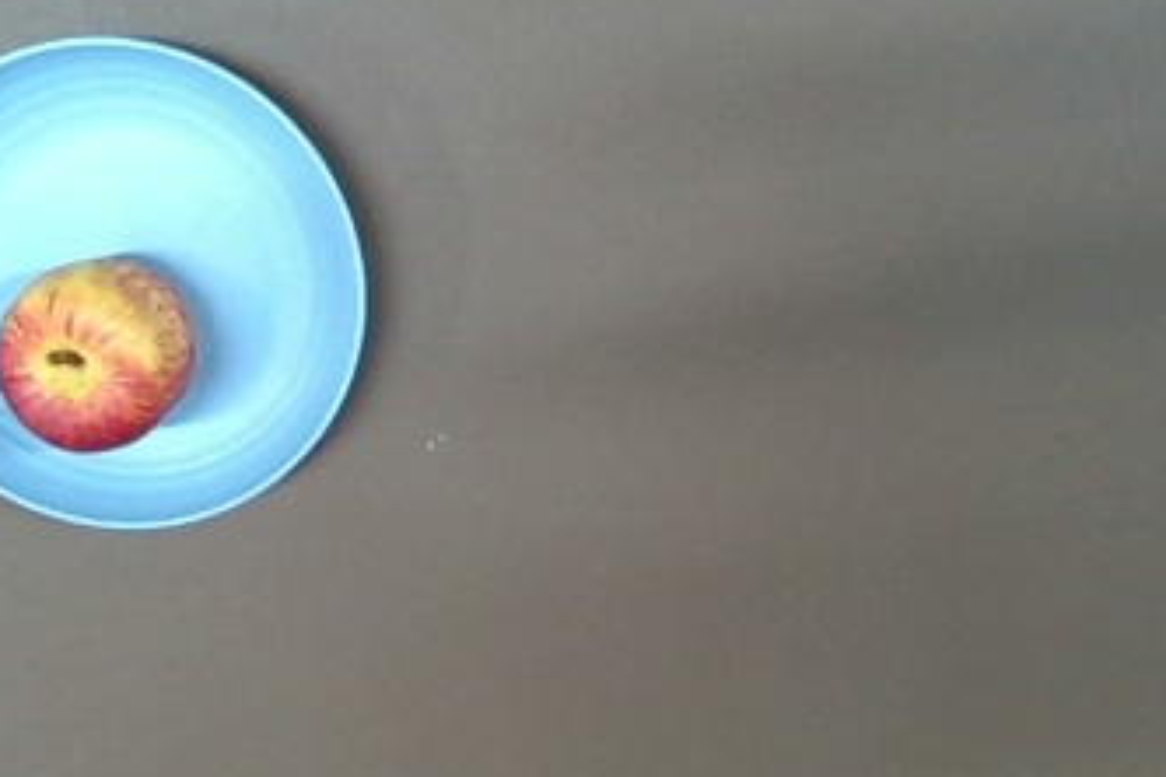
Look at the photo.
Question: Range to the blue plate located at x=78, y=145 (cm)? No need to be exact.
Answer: The blue plate located at x=78, y=145 sits about 55 cm away.

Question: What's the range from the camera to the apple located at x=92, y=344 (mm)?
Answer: It's roughly 507 mm from the lens.

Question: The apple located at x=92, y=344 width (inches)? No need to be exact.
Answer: That'd be about 3 in.

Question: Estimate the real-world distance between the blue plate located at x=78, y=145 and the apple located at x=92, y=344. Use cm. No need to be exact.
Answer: About 9 cm.

